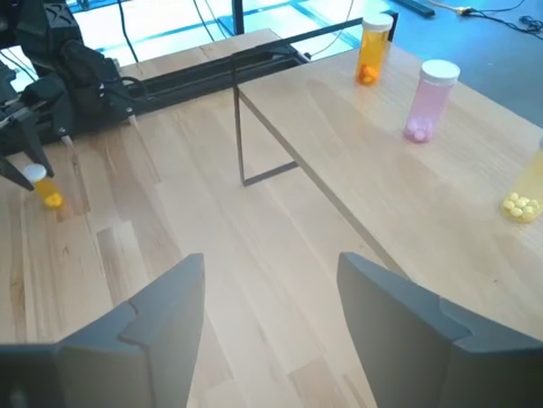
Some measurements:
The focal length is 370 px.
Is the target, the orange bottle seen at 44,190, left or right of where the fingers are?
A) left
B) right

A) left

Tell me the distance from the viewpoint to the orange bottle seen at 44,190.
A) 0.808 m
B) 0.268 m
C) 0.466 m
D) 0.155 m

C) 0.466 m

